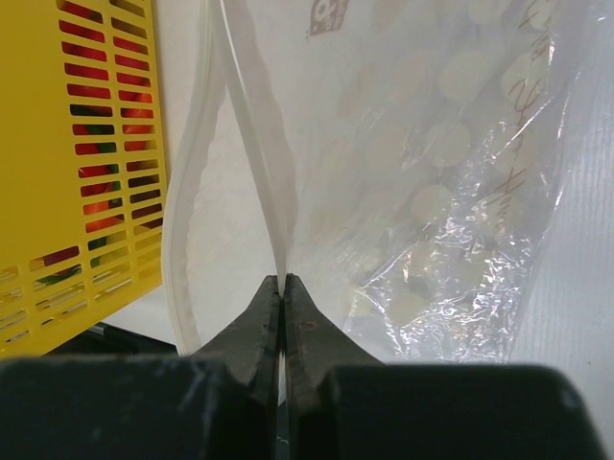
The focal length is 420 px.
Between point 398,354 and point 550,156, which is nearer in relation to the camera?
point 550,156

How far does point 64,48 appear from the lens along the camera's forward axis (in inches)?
11.89

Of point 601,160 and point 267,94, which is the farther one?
point 267,94

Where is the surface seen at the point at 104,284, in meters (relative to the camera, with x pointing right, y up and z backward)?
(-0.173, -0.046, -0.340)

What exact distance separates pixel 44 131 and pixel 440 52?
0.927 ft

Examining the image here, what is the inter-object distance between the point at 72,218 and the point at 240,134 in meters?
0.16

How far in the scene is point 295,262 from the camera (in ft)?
1.21

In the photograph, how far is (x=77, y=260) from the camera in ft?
1.03

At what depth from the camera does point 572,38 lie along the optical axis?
0.819 feet

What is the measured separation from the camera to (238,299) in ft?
1.37

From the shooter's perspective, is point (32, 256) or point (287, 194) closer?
point (32, 256)

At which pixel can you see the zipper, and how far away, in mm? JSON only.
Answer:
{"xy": [258, 144], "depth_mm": 367}

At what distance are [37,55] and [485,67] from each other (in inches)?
11.97

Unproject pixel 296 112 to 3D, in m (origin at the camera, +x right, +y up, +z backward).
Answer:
(-0.010, 0.098, -0.344)

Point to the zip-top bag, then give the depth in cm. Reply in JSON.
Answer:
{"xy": [446, 163], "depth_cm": 29.9}

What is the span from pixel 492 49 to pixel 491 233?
0.12 meters

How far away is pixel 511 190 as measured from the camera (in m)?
0.28

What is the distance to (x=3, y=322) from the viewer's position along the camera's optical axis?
260 millimetres

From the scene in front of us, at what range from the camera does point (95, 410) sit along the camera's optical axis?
0.03 m
